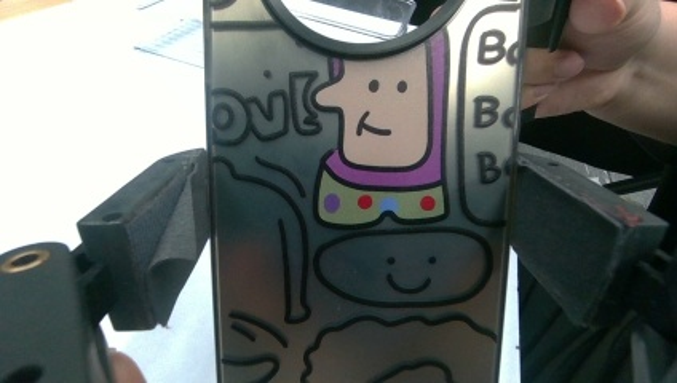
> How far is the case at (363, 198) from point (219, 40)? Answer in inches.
Close to 2.1 in.
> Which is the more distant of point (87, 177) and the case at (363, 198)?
Looks like point (87, 177).
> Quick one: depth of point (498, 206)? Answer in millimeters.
About 87 mm from the camera.
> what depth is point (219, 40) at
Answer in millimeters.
The camera is 85 mm from point (219, 40).
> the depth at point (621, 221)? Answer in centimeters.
Depth: 6.2 cm.
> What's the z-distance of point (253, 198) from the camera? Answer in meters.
Depth: 0.085 m.
